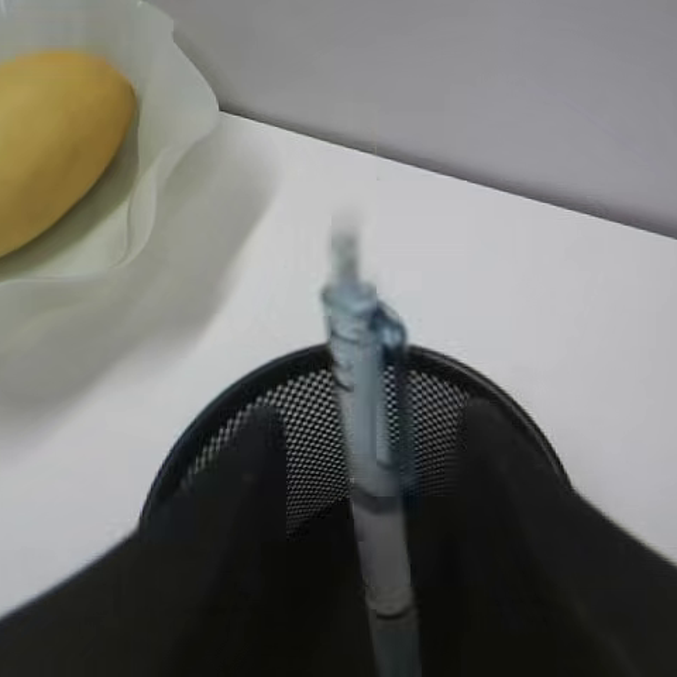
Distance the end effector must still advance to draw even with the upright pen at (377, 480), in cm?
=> 0.6 centimetres.
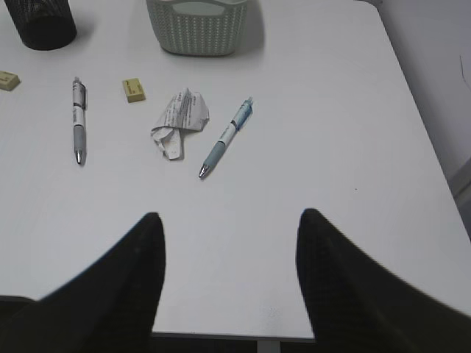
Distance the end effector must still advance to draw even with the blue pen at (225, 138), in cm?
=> 30.6 centimetres.
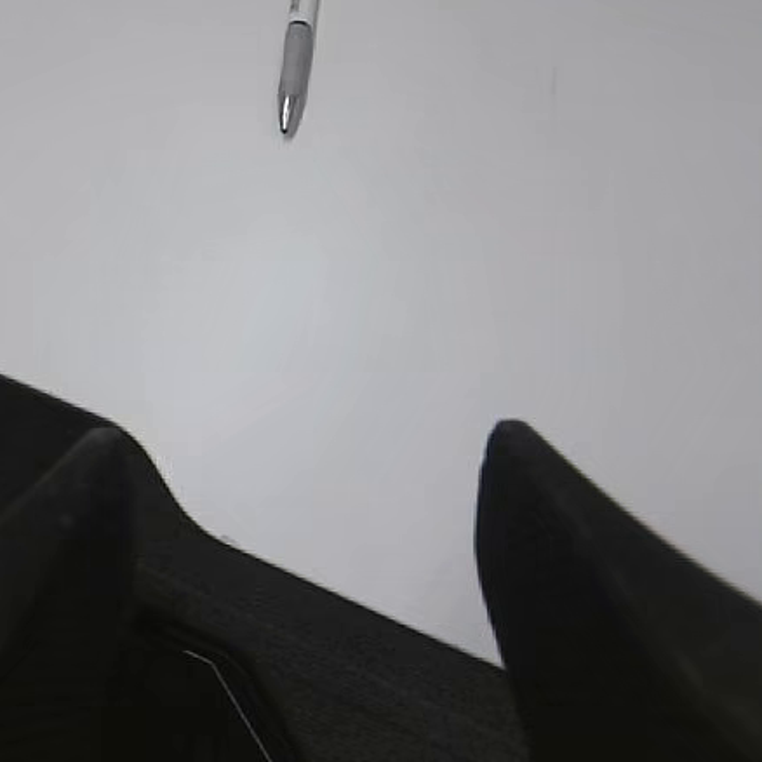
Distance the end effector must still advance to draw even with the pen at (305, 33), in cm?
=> 30.1 centimetres.
